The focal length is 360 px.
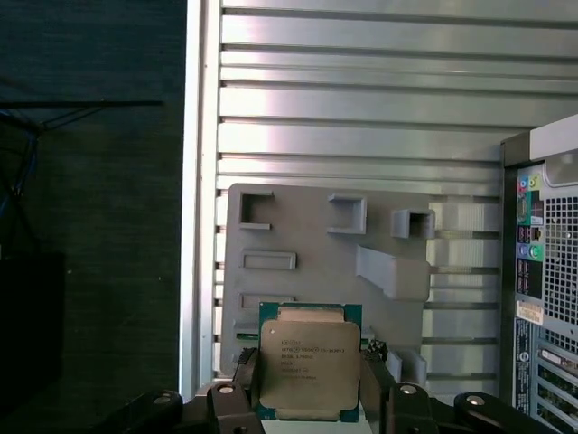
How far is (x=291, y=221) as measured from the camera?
38.6 centimetres

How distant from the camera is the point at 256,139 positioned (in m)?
0.392

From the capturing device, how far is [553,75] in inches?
15.66

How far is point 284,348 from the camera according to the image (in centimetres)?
15.2

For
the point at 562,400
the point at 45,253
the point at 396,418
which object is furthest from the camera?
the point at 45,253

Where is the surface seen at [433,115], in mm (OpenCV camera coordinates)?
(162, -118, 395)

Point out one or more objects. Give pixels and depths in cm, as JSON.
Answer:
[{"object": "cpu", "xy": [306, 358], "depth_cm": 15.2}, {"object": "grey fixture tray", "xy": [308, 203], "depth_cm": 38.6}]

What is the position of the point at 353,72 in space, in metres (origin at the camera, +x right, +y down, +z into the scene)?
(0.072, -0.164, 0.393)

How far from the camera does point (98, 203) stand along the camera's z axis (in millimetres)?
1213

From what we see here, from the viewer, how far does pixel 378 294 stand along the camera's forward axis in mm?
389

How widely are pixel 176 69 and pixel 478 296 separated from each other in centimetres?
117.8

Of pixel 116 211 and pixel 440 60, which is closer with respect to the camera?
pixel 440 60

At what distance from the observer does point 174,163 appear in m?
1.215

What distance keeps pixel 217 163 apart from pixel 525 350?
15.35 inches

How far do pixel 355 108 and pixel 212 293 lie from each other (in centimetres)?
25.6

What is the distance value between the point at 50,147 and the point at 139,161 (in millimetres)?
312

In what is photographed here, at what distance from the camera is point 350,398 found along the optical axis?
15.2 centimetres
